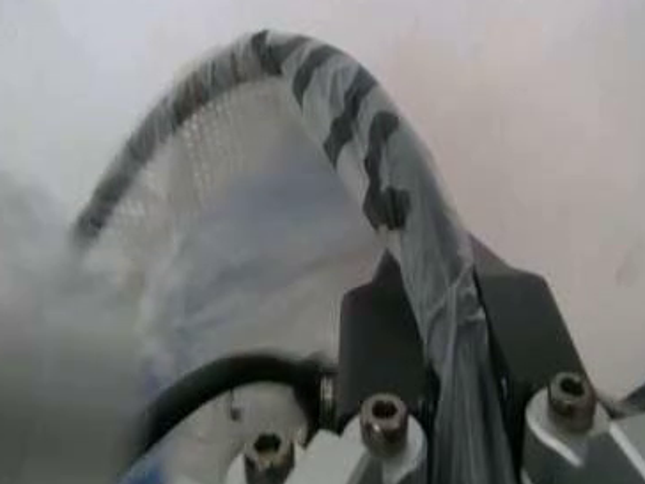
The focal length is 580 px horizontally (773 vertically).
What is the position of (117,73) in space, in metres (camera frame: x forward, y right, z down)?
(0.394, -0.135, -0.083)

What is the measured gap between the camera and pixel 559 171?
0.43 m

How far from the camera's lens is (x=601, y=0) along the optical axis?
0.39 m

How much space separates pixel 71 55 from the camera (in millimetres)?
389

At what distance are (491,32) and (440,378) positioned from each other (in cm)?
33.5

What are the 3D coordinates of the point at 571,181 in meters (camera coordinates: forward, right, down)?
(0.439, 0.195, -0.035)

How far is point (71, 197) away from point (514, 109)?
1.057 ft

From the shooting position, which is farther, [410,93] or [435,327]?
[410,93]

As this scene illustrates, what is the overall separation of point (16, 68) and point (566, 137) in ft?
1.26

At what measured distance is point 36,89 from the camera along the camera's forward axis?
39.6cm

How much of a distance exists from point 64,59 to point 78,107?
2.4 cm

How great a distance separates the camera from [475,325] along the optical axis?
0.341ft

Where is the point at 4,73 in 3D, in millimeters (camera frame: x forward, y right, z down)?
(391, -206, -82)

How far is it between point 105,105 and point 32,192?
0.240ft

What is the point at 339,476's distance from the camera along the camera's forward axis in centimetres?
7.6

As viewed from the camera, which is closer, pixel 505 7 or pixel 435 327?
pixel 435 327

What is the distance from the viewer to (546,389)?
91 mm

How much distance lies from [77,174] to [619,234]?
0.42 m

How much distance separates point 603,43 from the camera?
0.40m

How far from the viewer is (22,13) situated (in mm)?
379
